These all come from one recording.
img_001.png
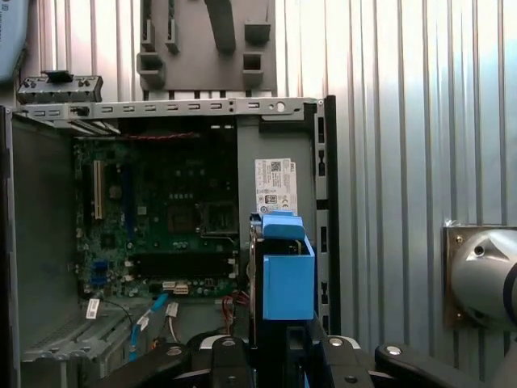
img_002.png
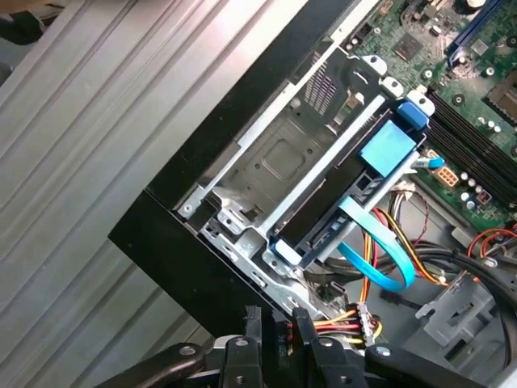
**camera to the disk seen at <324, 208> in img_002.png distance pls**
It's 18.8 cm away.

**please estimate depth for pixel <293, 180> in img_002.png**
About 33.9 cm.

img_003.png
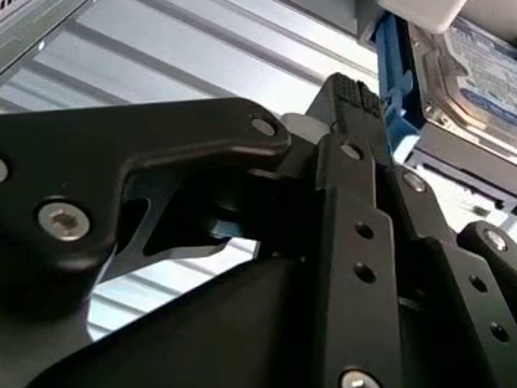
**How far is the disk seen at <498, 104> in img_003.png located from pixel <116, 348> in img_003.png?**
Approximately 21.8 cm.

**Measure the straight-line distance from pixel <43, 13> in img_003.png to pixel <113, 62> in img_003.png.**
I'd say 9.1 cm.

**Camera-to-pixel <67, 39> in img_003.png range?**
37.9 cm, roughly.

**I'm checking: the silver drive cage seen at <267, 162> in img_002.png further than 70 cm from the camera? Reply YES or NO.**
NO.

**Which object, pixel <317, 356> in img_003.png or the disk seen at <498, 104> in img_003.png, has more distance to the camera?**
My answer is the disk seen at <498, 104> in img_003.png.

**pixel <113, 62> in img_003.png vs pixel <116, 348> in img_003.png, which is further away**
Pixel <113, 62> in img_003.png lies farther out.

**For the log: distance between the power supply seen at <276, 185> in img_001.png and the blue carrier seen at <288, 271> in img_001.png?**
My estimate is 22.0 cm.

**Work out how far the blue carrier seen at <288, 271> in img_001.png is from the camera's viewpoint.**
11.9 cm from the camera.

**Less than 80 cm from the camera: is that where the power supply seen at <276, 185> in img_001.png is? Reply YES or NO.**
YES.

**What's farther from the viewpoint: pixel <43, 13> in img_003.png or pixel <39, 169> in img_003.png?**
I'd go with pixel <43, 13> in img_003.png.

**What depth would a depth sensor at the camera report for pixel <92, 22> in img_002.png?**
35.8 cm from the camera.

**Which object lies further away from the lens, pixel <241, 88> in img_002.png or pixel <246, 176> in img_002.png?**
Pixel <246, 176> in img_002.png is further away.

